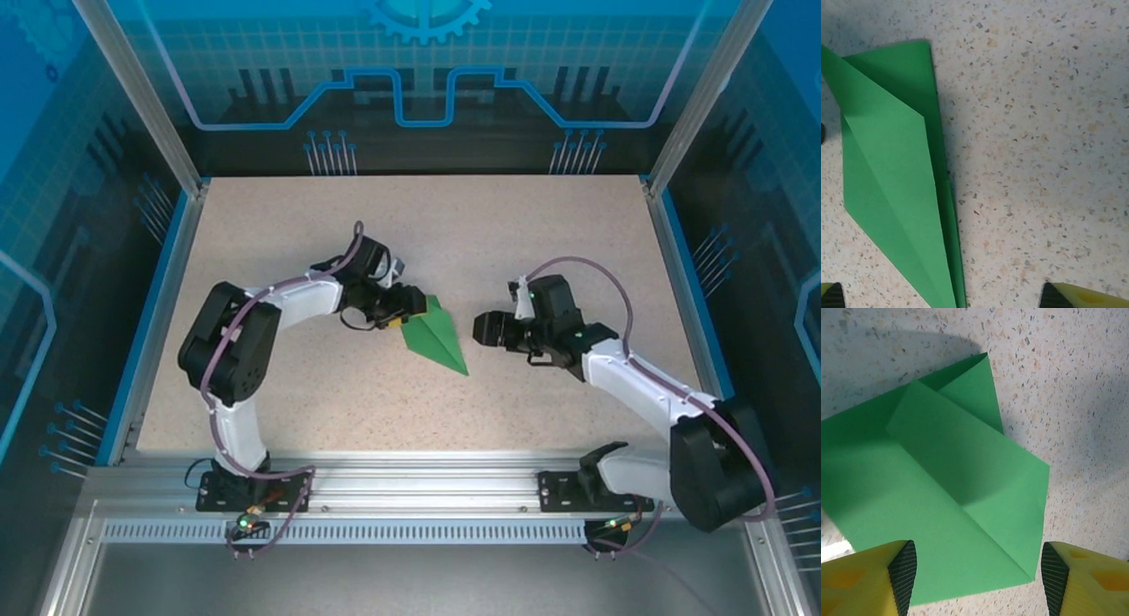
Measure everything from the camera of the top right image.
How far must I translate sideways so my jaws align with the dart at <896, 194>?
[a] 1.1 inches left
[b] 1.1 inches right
[a] 1.1 inches left
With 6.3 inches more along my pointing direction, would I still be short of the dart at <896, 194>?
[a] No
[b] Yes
[a] No
